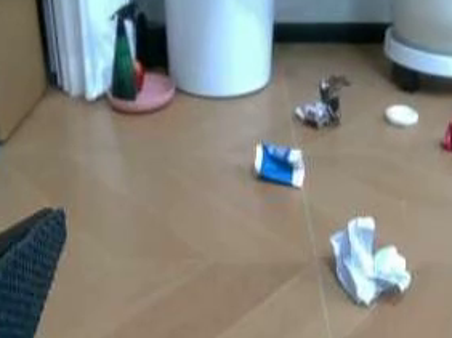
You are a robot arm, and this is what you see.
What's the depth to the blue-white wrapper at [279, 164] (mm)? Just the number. 1219
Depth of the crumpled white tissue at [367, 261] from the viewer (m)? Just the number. 0.924
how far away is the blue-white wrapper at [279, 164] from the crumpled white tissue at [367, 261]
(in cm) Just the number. 35.8
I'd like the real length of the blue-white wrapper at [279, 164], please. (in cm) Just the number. 11.6
